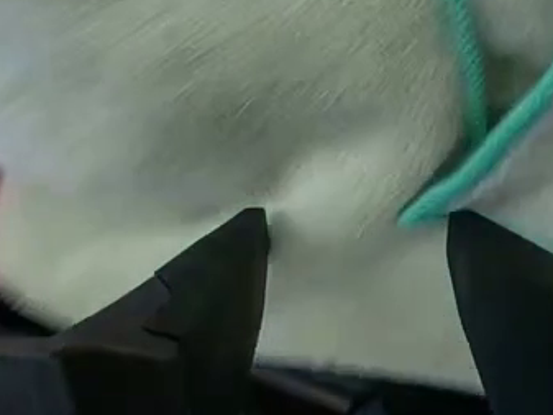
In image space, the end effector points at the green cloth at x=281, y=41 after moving up.
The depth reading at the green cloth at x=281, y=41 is 9.8 centimetres.
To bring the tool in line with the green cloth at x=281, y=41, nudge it left.
